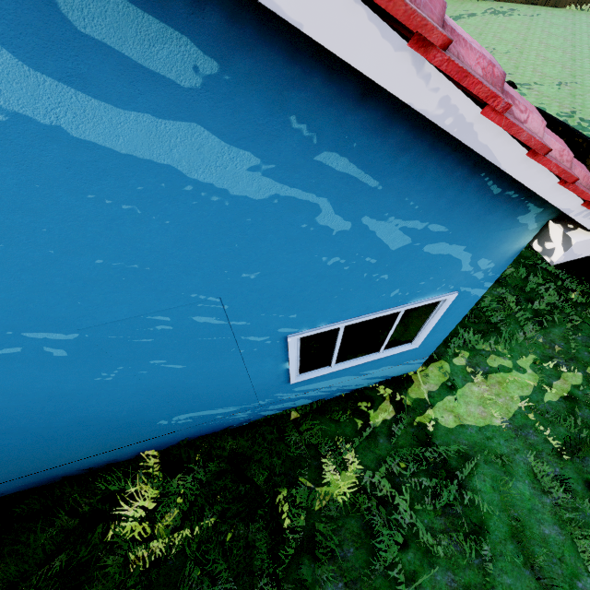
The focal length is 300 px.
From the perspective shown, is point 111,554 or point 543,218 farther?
point 111,554

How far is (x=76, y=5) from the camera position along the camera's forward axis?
0.91m

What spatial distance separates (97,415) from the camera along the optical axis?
3.25m

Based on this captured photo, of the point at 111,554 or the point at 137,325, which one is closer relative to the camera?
the point at 137,325

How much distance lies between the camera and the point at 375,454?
16.5 ft

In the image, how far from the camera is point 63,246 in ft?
5.05

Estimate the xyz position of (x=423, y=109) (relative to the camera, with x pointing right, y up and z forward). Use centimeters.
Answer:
(52, 75, 118)

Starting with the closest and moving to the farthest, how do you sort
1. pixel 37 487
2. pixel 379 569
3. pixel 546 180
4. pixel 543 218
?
pixel 546 180 < pixel 543 218 < pixel 379 569 < pixel 37 487

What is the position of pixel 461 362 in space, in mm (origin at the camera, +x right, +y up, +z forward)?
(3318, -1351, 5883)

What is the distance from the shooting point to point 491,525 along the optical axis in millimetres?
4422

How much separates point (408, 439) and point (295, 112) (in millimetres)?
5419

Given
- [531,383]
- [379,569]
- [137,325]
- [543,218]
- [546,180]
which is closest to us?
[546,180]

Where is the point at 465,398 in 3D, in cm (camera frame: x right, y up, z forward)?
(316, -193, 548)

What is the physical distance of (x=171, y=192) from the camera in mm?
1473

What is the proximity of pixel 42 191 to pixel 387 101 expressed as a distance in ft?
5.37

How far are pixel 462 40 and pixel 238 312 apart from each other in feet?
6.82

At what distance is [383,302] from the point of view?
3.06 metres

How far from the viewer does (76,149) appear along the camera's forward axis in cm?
121

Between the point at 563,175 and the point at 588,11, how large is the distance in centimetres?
3418

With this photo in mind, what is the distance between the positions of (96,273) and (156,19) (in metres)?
1.30

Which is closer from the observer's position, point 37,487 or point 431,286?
point 431,286

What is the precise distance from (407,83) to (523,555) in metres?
6.18

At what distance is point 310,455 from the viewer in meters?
5.05
